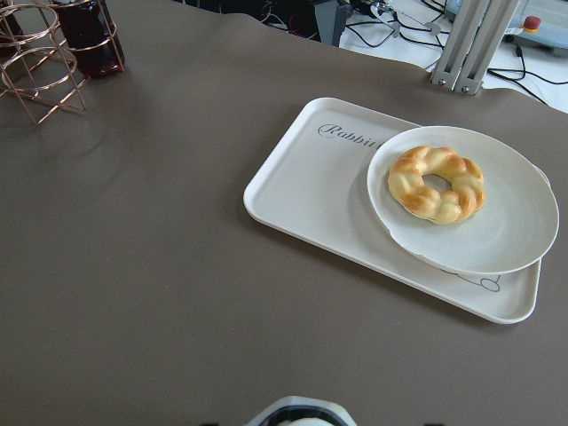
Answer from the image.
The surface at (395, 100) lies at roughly 0.57 m from the camera.
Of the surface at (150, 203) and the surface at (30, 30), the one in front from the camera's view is the surface at (150, 203).
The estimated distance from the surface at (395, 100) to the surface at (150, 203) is 0.35 m.
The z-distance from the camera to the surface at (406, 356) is 0.36 m.
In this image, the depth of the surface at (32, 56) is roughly 0.61 m.
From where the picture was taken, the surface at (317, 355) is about 0.36 m away.
